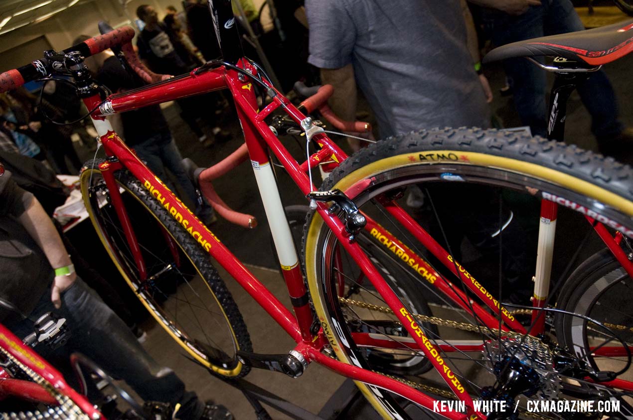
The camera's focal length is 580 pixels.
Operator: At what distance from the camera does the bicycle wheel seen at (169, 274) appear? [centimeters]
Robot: about 141.5 centimeters
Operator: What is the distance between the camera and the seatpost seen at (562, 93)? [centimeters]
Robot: about 87.6 centimeters
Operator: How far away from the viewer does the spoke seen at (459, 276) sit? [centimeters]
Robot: about 91.7 centimeters
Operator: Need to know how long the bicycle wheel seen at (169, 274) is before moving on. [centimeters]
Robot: about 64.8 centimeters
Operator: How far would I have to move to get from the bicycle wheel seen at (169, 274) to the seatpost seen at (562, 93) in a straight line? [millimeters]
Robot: about 961 millimeters
